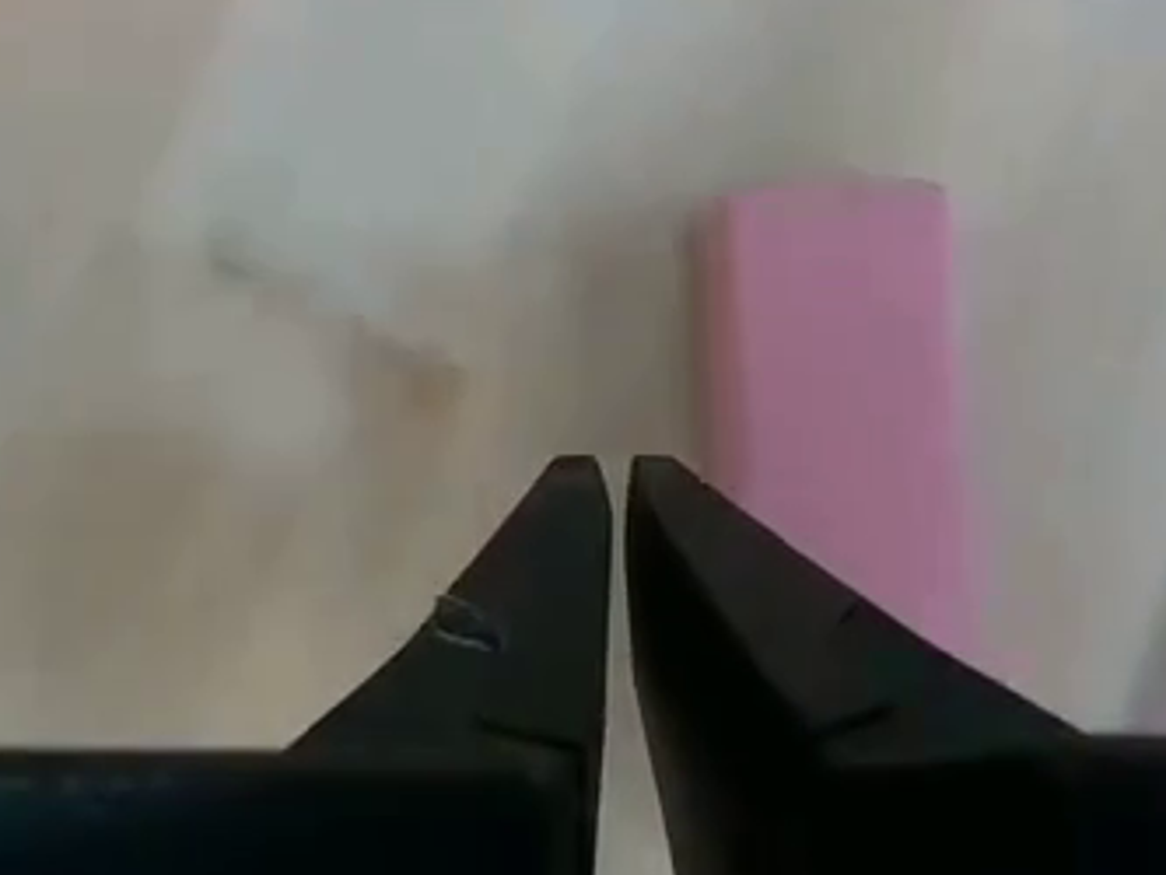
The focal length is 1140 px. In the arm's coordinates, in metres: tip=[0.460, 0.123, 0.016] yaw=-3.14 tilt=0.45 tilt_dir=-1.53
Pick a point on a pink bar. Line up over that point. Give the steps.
Pink bar: at (835, 400)
Where the gripper would land: (621, 502)
Error right in the image ≈ 0.023 m
Error up in the image ≈ 0.012 m
Image right, in the arm's axes = (cos(yaw), sin(yaw)) = (cos(-3.14), sin(-3.14)) = (-1.000, -0.002)
Image up, in the arm's axes = (-sin(yaw), cos(yaw)) = (0.002, -1.000)
Move = error right × image right + error up × image up = 0.023 × (-1.000, -0.002) + 0.012 × (0.002, -1.000) = (-0.023, -0.012) m
New position = tip + move = (0.460, 0.123) + (-0.023, -0.012) = (0.437, 0.111) m
Length of the move = √((-0.023)² + (-0.012)²) = 0.026 m
Already lined up (within 0.02 m)? 0.026 ≥ 0.02, so no
